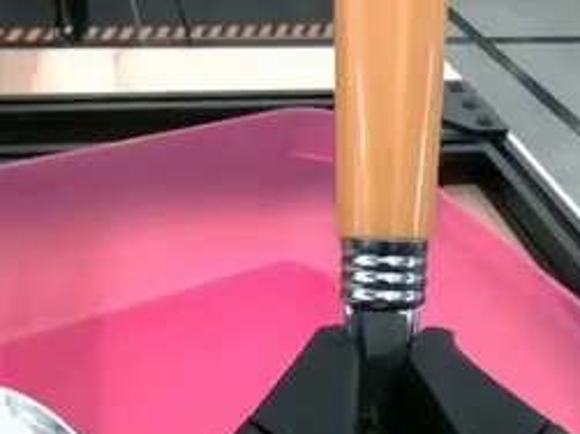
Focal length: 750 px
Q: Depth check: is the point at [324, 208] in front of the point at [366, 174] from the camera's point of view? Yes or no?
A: No.
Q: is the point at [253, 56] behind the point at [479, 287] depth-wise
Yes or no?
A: Yes.
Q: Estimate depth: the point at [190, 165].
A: 28.5 centimeters.
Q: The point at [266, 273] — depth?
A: 32.0 centimeters.
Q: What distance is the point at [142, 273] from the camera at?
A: 29.5 centimeters.
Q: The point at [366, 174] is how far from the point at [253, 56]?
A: 38.4 centimeters.
